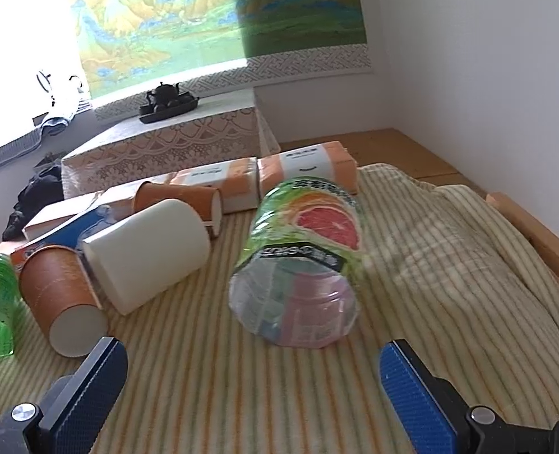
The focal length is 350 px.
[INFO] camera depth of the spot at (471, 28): 0.860 metres.
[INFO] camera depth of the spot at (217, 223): 0.373 metres.
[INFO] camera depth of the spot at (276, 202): 0.236 metres.
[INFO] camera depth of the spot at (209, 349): 0.234 metres.
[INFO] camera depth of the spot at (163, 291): 0.302 metres.
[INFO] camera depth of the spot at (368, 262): 0.292 metres.
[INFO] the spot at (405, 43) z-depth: 1.355 metres.
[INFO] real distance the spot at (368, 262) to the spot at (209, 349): 0.151 metres.
